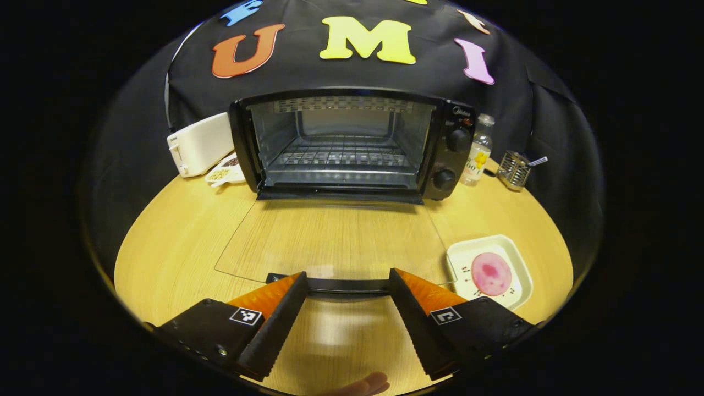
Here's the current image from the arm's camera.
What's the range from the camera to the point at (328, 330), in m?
0.126 m
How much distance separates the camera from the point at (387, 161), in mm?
299 mm
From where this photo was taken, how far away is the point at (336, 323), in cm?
13.4 cm
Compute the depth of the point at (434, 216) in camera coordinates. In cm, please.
25.9 cm
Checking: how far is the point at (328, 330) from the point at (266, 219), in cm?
19.6 cm
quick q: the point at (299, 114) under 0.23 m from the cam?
no
